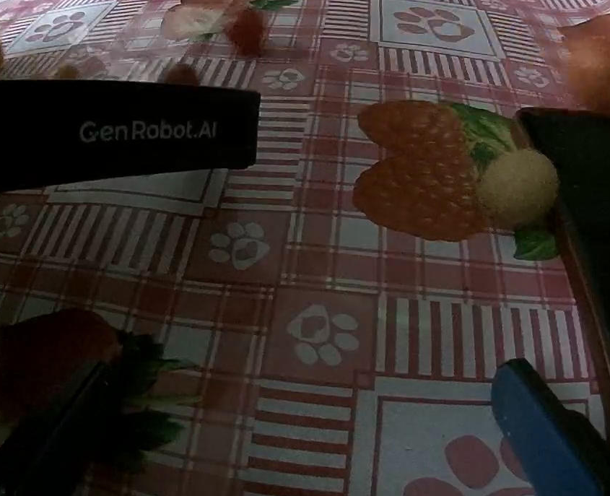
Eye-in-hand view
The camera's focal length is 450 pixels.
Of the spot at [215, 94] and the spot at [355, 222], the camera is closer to the spot at [215, 94].
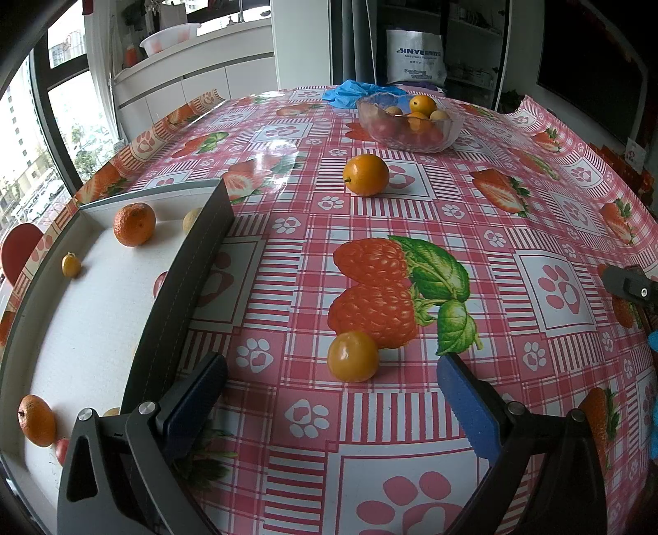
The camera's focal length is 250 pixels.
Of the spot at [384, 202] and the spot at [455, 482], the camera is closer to the spot at [455, 482].
